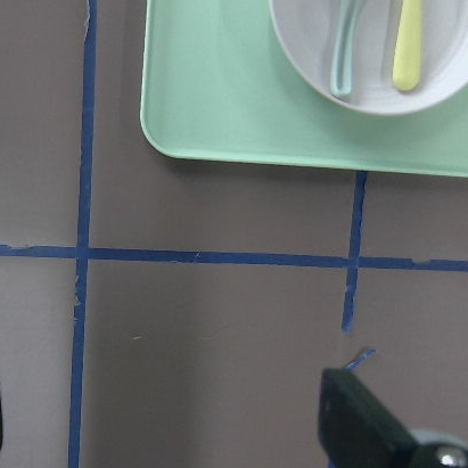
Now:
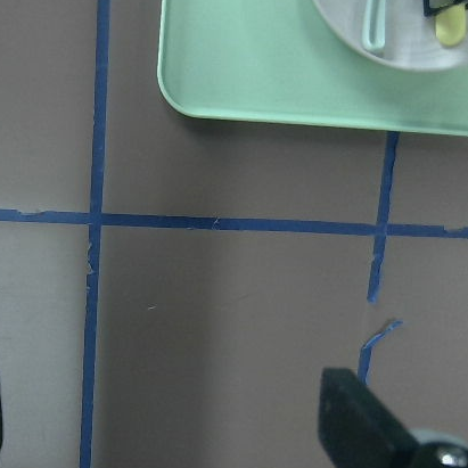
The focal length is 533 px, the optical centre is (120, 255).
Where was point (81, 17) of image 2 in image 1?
[68, 65]
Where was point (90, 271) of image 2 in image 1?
[77, 303]
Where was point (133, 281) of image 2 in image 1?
[119, 313]
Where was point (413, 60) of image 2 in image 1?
[376, 105]
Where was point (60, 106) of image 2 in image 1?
[49, 147]
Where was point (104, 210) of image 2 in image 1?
[90, 244]
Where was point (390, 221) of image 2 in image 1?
[361, 254]
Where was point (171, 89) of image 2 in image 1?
[153, 132]
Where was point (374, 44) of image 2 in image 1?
[341, 91]
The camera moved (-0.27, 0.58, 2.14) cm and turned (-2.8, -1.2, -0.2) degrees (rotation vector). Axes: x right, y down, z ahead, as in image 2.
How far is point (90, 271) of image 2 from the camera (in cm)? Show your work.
In image 1: (77, 303)
Lens distortion: small
Without the rotation = (77, 303) rotated by (2.8, 1.2, 0.2) degrees = (88, 277)
Parallax in y = 277 - 271 = 6 px, too small to triangulate
Depth by eye ≈ 44.6 cm
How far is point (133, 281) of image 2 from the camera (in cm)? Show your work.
In image 1: (119, 313)
Lens distortion: small
Without the rotation = (119, 313) rotated by (2.8, 1.2, 0.2) degrees = (130, 287)
Parallax in y = 287 - 281 = 6 px, too small to triangulate
Depth by eye ≈ 44.9 cm
